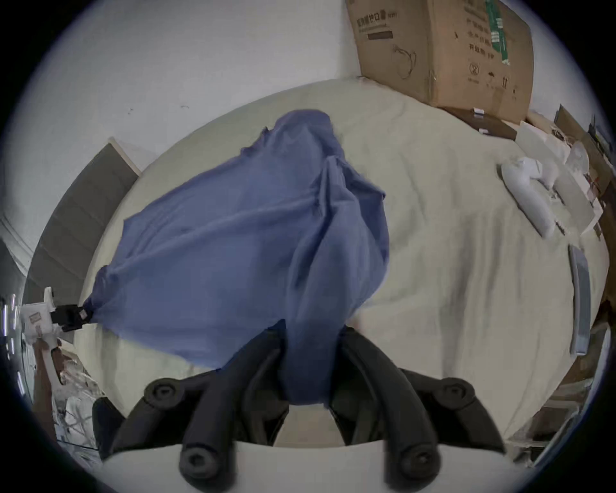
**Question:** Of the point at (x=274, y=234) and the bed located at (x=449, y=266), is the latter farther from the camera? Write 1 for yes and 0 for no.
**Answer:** 0

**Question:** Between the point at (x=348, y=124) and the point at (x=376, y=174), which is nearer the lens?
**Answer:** point at (x=376, y=174)

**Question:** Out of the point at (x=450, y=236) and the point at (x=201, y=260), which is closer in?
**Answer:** point at (x=450, y=236)

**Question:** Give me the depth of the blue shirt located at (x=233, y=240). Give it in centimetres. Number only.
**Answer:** 18.9

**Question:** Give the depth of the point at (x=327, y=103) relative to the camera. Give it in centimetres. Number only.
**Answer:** 39.3

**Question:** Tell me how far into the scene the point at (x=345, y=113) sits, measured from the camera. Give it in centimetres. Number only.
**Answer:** 33.0

